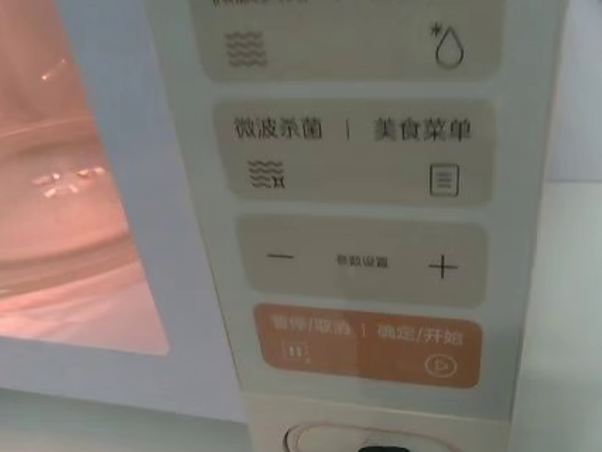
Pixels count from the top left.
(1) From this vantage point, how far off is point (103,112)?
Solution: 0.132 meters
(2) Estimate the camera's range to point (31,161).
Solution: 0.394 meters
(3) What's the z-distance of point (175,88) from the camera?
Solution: 0.123 meters
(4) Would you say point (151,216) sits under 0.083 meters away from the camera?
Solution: No
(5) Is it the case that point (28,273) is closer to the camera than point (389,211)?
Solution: No
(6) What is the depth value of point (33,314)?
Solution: 0.244 meters
